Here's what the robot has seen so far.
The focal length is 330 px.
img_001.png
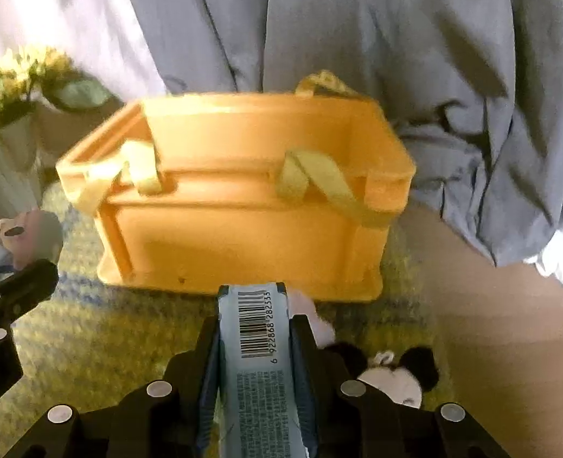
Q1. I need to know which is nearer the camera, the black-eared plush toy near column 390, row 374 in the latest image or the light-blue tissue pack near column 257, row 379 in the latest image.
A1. the light-blue tissue pack

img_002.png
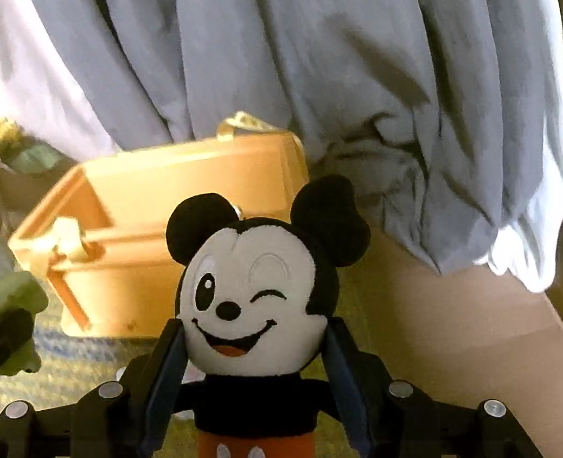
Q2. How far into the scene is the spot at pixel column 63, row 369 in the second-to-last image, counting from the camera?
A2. 23.3 cm

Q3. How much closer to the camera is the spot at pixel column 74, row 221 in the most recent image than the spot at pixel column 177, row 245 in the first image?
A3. 4.5 cm

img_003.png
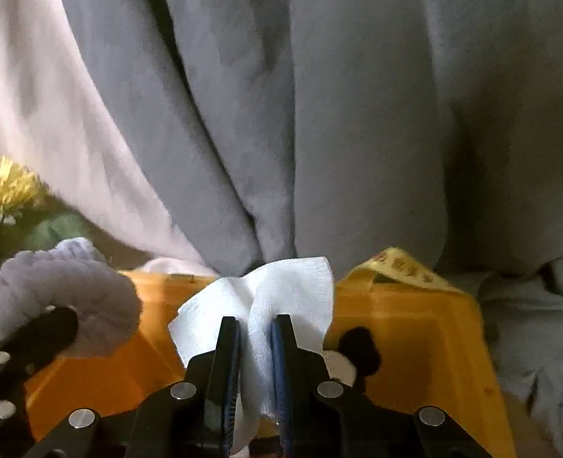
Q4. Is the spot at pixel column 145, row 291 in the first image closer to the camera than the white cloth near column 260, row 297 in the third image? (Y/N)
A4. N

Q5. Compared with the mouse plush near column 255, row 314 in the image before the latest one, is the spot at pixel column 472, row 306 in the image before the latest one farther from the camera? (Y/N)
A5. Y

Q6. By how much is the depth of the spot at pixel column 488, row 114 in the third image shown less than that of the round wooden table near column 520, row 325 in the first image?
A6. 7.1 cm

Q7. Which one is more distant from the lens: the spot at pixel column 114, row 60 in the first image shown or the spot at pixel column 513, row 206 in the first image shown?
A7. the spot at pixel column 114, row 60 in the first image shown

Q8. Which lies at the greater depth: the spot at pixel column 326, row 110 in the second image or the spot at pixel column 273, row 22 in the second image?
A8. the spot at pixel column 326, row 110 in the second image

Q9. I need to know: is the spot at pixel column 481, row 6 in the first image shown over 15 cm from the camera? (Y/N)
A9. Y

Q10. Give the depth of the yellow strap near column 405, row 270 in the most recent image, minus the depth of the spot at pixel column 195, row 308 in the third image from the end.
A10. -8.9 cm

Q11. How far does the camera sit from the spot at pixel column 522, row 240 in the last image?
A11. 25.0 cm

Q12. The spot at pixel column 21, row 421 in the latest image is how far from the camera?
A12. 6.2 cm

